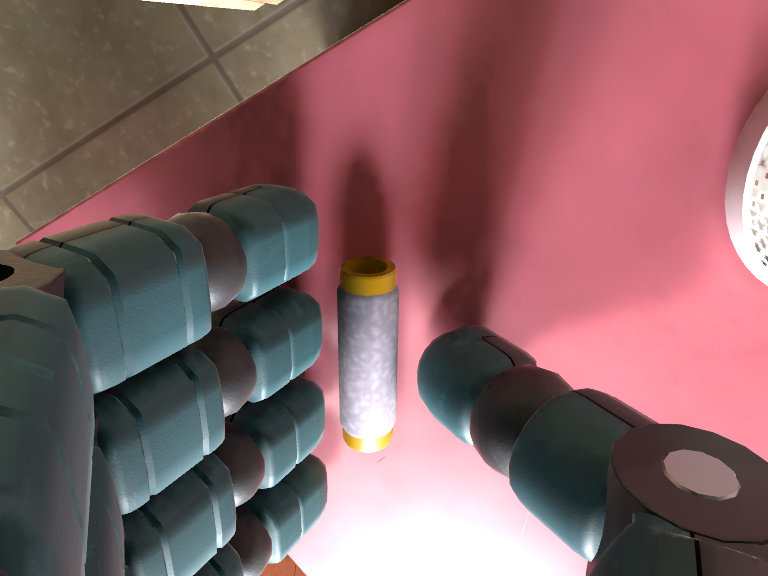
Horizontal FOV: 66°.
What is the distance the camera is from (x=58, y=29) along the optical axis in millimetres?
817

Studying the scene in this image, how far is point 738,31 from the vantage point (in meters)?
0.148

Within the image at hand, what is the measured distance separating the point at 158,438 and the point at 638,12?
14.7 cm

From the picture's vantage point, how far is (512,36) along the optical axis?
0.483 feet

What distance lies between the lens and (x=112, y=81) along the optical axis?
846mm

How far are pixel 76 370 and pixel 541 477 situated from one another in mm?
92

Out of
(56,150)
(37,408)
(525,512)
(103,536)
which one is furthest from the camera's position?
(56,150)

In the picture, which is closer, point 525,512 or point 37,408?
point 37,408

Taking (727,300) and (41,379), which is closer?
(41,379)

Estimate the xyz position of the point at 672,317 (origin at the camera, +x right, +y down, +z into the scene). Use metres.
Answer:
(0.088, 0.009, 0.180)

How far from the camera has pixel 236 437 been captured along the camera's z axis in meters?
0.150

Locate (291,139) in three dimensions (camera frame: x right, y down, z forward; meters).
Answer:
(-0.024, -0.039, 0.157)

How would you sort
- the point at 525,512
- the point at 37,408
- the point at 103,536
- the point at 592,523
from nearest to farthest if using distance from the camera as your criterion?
the point at 37,408 < the point at 103,536 < the point at 592,523 < the point at 525,512

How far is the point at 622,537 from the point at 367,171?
10.5 centimetres

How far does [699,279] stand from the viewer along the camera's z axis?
175mm

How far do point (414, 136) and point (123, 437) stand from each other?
3.94 inches

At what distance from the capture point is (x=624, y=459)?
0.114 metres

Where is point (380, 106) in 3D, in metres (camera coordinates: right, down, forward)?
(-0.001, -0.047, 0.154)

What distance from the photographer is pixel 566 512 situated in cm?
12.1

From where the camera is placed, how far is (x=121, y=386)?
115 mm

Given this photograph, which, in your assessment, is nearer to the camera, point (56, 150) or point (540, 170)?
point (540, 170)

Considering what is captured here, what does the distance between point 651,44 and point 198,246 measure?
0.396 feet

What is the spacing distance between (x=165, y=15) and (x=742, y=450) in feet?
2.909
